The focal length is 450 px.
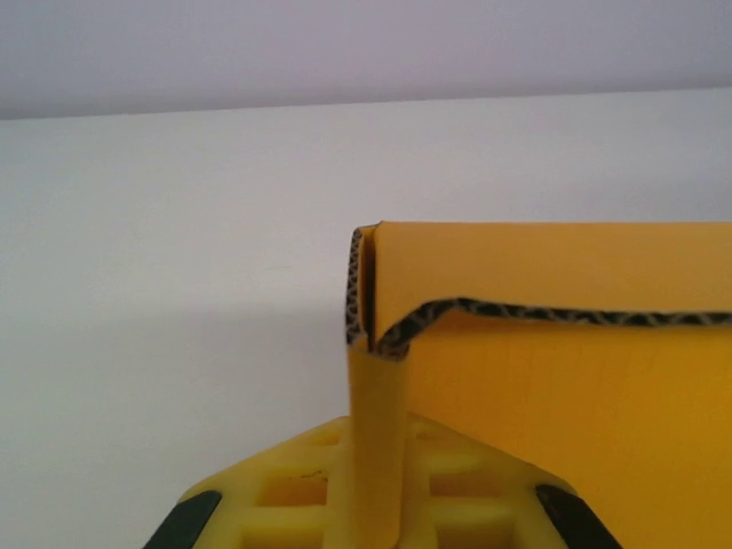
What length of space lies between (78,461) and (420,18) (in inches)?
19.81

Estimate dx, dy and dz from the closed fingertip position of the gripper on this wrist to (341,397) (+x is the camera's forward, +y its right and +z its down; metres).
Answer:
(0.164, -0.014, 0.036)

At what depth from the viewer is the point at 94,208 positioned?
373 mm

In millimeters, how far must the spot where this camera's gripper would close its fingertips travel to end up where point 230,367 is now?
196

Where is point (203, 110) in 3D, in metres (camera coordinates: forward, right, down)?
(0.533, -0.191, -0.196)

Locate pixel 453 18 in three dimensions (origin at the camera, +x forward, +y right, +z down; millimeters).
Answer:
(490, 100, -282)

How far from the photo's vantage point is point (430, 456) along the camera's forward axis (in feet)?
0.237

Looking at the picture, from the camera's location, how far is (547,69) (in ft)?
1.739

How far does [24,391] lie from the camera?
25.5 cm

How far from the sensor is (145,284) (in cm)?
31.5

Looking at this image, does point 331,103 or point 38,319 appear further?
point 331,103

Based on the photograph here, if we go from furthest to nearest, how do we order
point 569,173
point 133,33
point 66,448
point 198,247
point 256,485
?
1. point 133,33
2. point 569,173
3. point 198,247
4. point 66,448
5. point 256,485

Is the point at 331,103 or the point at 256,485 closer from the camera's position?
the point at 256,485

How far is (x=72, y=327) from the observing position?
0.943ft

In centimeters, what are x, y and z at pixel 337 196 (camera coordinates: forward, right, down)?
(39.3, -2.2, -6.8)

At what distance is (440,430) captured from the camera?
82 mm

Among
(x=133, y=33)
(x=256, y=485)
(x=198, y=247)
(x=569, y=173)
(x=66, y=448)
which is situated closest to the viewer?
(x=256, y=485)

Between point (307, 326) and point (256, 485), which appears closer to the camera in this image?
point (256, 485)

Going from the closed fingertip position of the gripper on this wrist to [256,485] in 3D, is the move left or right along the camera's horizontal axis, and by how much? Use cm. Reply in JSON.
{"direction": "left", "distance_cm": 1.8}

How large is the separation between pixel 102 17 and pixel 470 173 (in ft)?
1.389

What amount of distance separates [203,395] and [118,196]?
224 mm

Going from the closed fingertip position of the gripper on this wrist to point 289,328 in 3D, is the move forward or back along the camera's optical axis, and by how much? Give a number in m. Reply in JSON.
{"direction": "forward", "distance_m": 0.198}

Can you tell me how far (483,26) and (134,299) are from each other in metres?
0.456

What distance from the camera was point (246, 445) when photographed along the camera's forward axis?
0.778ft

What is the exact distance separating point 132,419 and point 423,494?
0.764 feet

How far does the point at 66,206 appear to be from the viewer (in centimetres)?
37.5
